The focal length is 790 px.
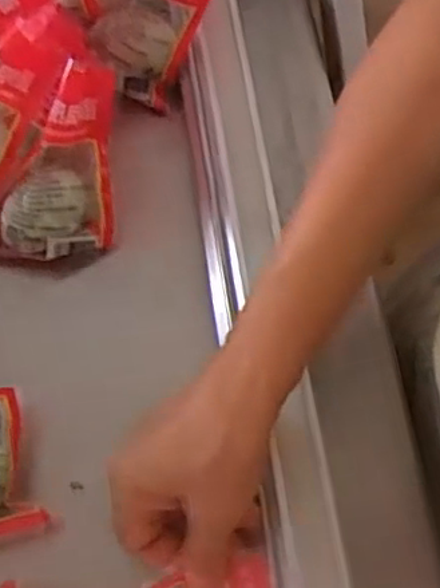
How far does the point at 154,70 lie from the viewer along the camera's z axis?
0.516 m

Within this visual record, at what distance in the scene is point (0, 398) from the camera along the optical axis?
16.70 inches

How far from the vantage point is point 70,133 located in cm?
44.3

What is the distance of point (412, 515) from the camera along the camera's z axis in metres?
0.536

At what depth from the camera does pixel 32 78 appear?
1.507 feet

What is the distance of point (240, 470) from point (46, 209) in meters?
0.201

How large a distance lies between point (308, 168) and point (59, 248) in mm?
172

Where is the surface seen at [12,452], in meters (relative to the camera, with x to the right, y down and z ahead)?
(-0.107, 0.082, 0.412)

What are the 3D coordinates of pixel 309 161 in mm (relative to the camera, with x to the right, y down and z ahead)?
(60, -88, 525)

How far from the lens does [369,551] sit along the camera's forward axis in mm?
533

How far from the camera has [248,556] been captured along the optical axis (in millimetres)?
394

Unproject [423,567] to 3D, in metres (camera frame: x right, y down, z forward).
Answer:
(0.138, 0.185, 0.533)

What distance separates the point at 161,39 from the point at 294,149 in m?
0.111

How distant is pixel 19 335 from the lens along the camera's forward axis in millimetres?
543

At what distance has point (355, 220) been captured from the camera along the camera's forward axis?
1.110ft
